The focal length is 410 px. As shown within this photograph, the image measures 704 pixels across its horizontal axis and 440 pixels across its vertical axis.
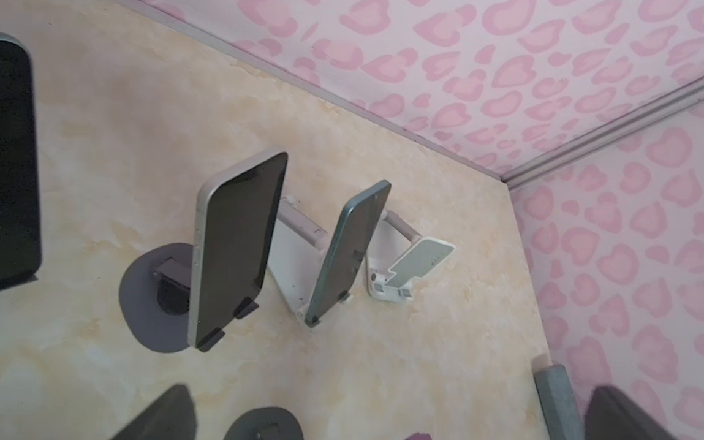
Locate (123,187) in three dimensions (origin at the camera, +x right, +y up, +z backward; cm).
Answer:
(-19.6, 2.9, -37.7)

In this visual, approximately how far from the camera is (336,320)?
1.575ft

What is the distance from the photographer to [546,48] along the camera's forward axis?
1.849ft

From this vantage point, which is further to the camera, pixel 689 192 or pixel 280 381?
pixel 689 192

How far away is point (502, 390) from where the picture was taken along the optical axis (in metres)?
0.639

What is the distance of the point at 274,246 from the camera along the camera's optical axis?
0.448 m

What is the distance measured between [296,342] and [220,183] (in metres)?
0.244

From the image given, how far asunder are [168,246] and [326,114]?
279mm

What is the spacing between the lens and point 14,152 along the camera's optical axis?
232 mm

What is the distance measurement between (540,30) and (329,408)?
0.521 meters

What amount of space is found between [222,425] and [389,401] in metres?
0.196

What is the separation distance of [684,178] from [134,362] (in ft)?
2.757

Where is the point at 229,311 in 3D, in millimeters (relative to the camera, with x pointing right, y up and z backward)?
(-93, -64, -338)

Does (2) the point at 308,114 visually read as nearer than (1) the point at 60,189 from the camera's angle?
No

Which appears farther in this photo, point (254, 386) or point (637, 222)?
point (637, 222)

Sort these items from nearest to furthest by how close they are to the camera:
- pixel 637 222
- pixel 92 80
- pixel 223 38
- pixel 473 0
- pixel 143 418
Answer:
pixel 143 418
pixel 92 80
pixel 473 0
pixel 223 38
pixel 637 222

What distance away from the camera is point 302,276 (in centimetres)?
46.2

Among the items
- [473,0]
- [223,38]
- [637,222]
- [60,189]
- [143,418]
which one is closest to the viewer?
[143,418]

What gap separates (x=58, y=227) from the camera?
33.9 centimetres

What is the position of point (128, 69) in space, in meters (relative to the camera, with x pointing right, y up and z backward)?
(-0.215, 0.139, -0.410)

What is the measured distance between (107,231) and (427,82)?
1.507ft

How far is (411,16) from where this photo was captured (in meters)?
0.503

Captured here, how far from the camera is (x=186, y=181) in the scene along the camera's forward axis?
1.362 feet
